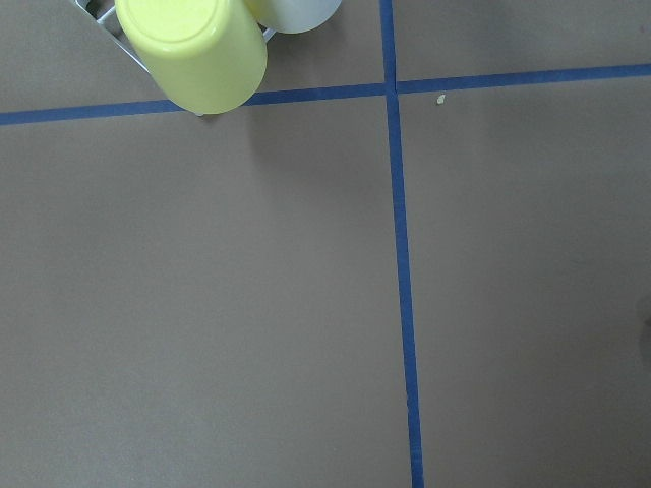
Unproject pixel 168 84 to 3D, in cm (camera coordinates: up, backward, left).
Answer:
(9.1, -26.6, 8.9)

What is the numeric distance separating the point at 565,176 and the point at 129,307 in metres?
0.370

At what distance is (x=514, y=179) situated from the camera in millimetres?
383

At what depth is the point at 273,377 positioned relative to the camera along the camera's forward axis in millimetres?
390

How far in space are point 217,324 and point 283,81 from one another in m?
0.204

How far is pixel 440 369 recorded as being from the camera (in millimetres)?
390

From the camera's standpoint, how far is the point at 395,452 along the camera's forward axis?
0.393 meters

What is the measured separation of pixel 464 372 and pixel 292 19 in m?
0.295

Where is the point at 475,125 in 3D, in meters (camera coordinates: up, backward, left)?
(0.098, -0.381, -0.120)

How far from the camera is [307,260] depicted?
0.386 m

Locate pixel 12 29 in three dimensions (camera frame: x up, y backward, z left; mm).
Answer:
(174, -377, 252)

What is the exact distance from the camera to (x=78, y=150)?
1.252 ft

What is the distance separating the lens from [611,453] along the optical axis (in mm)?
393

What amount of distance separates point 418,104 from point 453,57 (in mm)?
46

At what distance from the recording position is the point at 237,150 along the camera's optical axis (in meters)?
0.382

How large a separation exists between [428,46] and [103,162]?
278 millimetres

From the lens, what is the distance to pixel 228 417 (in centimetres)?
39.2

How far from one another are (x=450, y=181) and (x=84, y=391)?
1.136ft
